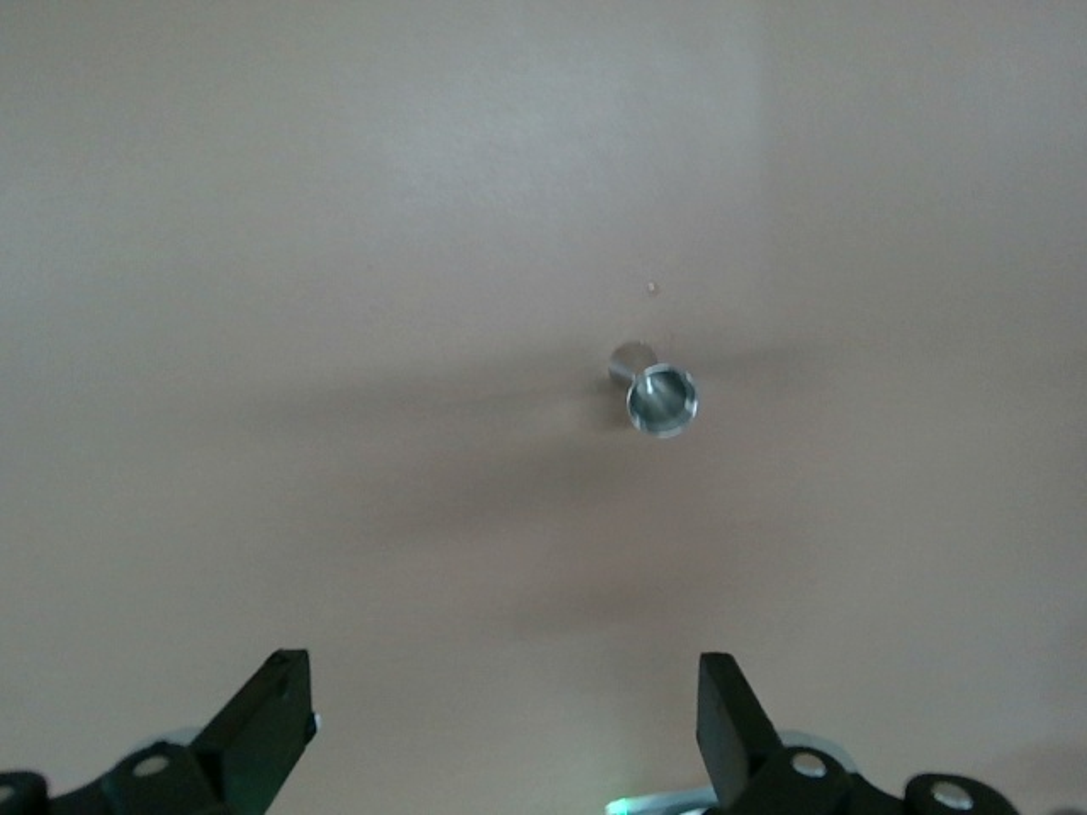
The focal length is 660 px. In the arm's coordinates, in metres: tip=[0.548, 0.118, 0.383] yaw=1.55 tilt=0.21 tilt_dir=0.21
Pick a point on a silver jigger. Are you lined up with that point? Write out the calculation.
Silver jigger: at (663, 394)
Spot straight below the gripper: (511, 353)
Offset right in the image ≈ 0.102 m
Offset up in the image ≈ -0.011 m
Image right, in the arm's axes = (cos(yaw), sin(yaw)) = (cos(1.55), sin(1.55)) = (0.021, 1.000)
Image up, in the arm's axes = (-sin(yaw), cos(yaw)) = (-1.000, 0.021)
Move = offset right · image right + offset up · image up = 0.102 · (0.021, 1.000) + (-0.011) · (-1.000, 0.021) = (0.013, 0.102) m
New position = tip + move = (0.548, 0.118) + (0.013, 0.102) = (0.561, 0.220) m
Length of the move = √(0.013² + 0.102²) = 0.103 m
Lined up (within 0.02 m)? 0.103 ≥ 0.02, so no
